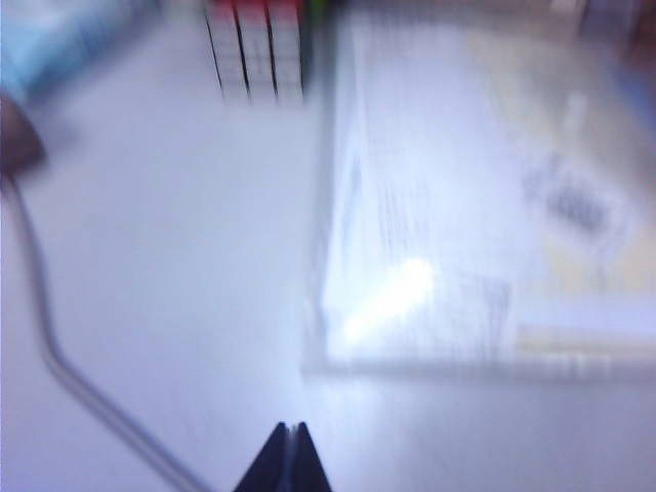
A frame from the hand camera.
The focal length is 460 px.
### camera to the surface at x=539, y=191 distance pls
In centimetres, please.
23.9 cm

### how far away is the surface at x=451, y=281 from the surface at x=13, y=332
In centimetres, please.
19.0 cm

### Which one's further back, the surface at x=484, y=167 or the surface at x=13, y=332?
The surface at x=484, y=167

### Compute the depth of the surface at x=452, y=182 in camera coordinates. In centimetres, please.
24.5 cm

### Estimate the distance between the camera and the surface at x=451, y=281. In centimetres, please.
20.6 cm

### Depth of the surface at x=174, y=74 from the viewer, in centimetres?
33.8 cm

### Compute the depth of the surface at x=297, y=154 in camera coordinates. In centimetres, please.
27.6 cm

